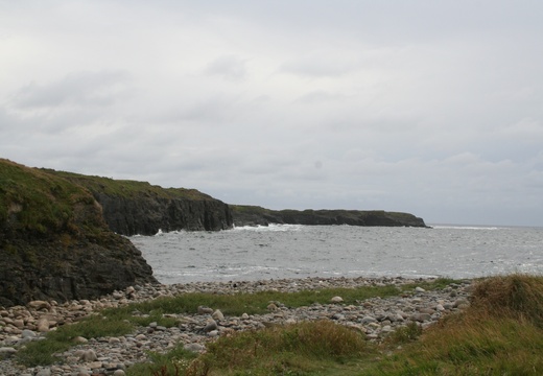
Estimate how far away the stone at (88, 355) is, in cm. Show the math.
Opposite edges: (81, 357), (97, 357)
Real size ≈ 36.2 cm
Size in pixels = 97 − 81 = 16 px
Focal length ≈ 550 px
Distance = focal length × real size ÷ size in pixels = 550 × 36.2 ÷ 16 = 1244.4 cm
